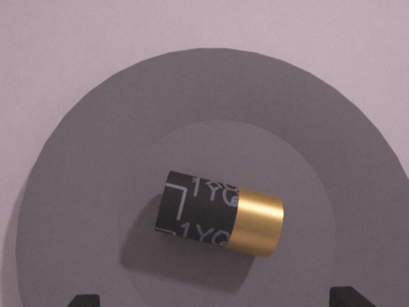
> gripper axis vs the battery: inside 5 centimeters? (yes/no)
Yes
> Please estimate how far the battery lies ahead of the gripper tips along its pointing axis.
4.2 centimeters
